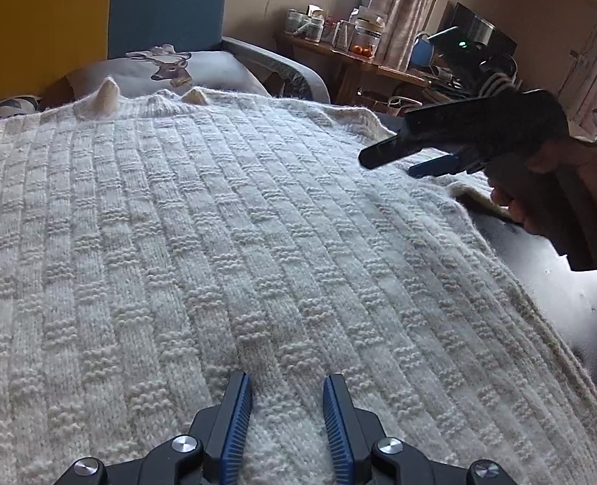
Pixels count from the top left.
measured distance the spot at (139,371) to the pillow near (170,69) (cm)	83.2
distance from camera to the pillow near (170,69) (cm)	71.5
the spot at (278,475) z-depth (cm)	8.7
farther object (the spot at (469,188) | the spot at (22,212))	spot at (469,188)
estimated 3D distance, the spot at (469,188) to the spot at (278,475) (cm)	31.9
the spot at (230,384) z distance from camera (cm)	10.1
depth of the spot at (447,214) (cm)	26.0
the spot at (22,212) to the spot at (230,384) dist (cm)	16.7
